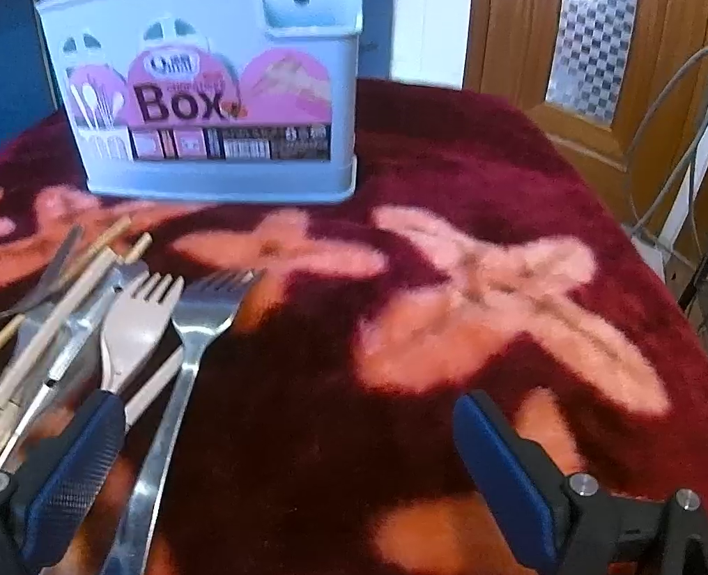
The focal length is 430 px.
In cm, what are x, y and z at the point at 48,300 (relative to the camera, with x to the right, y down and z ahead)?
(-13.7, 0.7, 15.8)

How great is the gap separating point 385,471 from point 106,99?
0.244 metres

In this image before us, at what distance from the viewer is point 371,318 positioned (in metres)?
0.174

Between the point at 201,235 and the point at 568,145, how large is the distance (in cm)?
146.3

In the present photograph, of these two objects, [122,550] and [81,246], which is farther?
[81,246]

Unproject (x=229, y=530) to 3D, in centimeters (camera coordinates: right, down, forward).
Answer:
(-3.3, 7.1, 10.6)

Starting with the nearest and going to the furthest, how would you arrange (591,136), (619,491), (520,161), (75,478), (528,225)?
1. (75,478)
2. (619,491)
3. (528,225)
4. (520,161)
5. (591,136)

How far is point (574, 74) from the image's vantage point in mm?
1173

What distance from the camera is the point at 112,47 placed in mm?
182

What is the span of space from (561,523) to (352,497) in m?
0.070

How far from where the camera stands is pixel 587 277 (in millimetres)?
215

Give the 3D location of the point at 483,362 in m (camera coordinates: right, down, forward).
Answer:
(0.051, 0.029, 0.160)

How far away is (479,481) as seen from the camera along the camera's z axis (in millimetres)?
96

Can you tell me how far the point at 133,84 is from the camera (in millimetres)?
199

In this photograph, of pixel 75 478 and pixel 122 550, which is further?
pixel 122 550

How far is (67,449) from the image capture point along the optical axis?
7.0cm

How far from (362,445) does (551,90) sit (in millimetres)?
1501

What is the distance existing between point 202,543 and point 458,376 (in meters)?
0.105

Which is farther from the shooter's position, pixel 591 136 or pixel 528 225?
pixel 591 136

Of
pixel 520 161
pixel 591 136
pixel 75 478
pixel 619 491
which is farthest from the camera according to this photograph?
pixel 591 136

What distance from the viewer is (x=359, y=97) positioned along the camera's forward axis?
0.411 metres

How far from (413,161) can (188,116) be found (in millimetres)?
164

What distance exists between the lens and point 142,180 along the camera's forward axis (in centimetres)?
24.8
